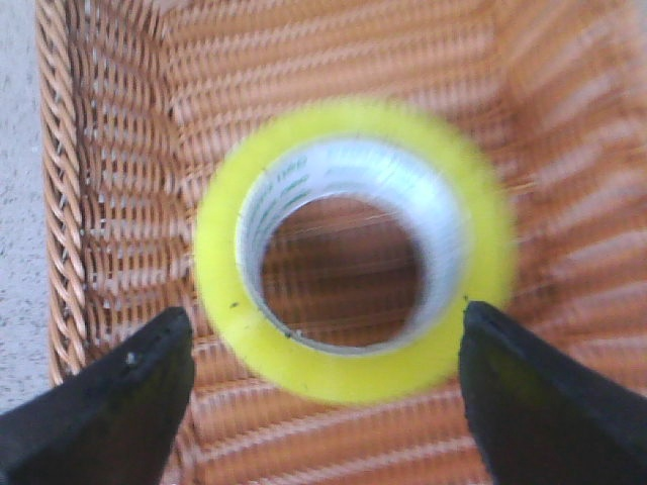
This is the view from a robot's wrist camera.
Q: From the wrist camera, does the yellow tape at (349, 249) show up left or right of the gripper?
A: Right for the yellow tape at (349, 249).
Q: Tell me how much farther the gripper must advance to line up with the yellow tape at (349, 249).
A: Something like 13.1 centimeters.
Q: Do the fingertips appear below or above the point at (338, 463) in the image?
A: In the image, the fingertips are above the point at (338, 463).
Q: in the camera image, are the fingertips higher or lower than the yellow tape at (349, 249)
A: The fingertips are lower in the camera image.
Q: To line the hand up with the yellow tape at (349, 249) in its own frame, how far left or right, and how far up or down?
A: It's 1.5 centimeters right and 2.8 centimeters down.
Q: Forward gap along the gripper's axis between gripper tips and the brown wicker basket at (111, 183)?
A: 11.9 centimeters from the fingertips.
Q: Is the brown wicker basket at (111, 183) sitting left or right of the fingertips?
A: Left for the brown wicker basket at (111, 183).
